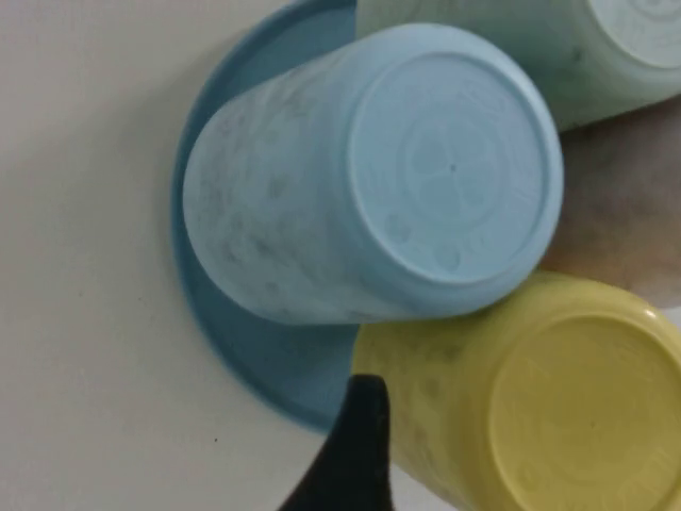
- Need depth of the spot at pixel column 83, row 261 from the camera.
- 246 mm or so.
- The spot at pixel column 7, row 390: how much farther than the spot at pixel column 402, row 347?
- 70 mm farther.
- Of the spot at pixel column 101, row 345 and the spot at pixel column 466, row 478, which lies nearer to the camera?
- The spot at pixel column 466, row 478 is closer.
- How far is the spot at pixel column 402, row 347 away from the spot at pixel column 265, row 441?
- Looks like 118 mm.
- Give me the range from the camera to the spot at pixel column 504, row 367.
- The camera is 132 mm from the spot at pixel column 504, row 367.
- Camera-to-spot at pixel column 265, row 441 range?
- 262 mm.
